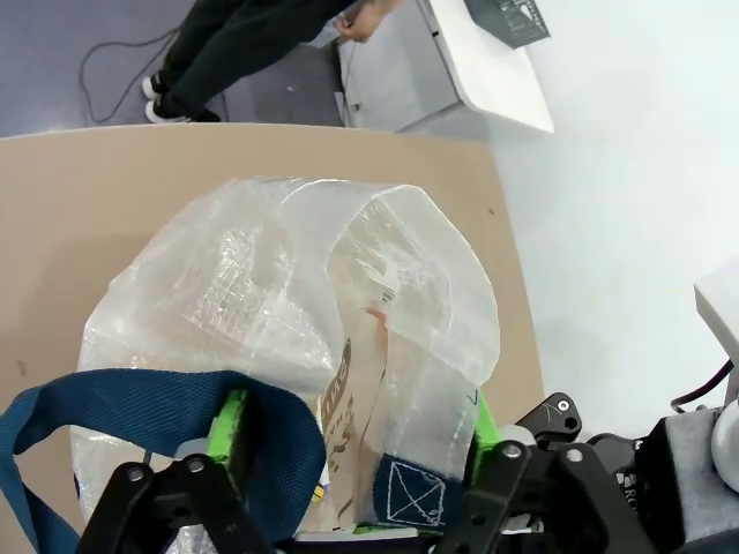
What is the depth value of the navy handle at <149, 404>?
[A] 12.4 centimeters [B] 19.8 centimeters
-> [A]
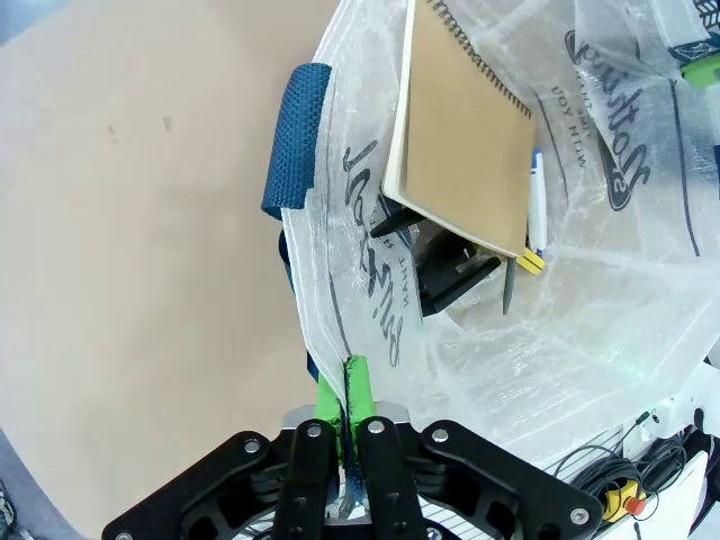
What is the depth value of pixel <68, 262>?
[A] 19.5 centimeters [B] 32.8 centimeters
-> [B]
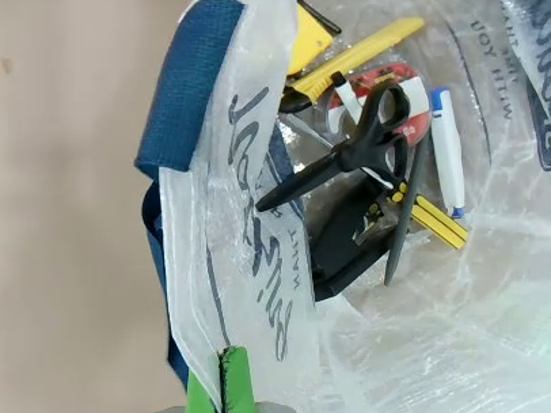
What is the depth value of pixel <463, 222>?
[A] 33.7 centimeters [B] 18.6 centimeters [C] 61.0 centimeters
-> [A]
